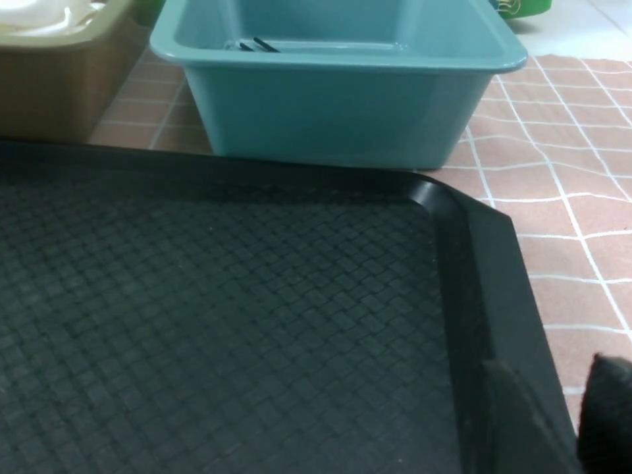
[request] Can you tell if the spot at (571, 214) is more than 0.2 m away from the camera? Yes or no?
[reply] Yes.
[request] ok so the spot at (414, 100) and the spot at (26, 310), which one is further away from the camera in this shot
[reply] spot at (414, 100)
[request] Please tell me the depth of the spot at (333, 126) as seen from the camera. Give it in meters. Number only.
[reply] 0.397
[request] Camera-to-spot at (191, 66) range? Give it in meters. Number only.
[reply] 0.353
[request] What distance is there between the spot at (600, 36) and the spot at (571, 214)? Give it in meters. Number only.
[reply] 0.396
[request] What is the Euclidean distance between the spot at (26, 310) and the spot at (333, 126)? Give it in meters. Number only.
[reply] 0.213
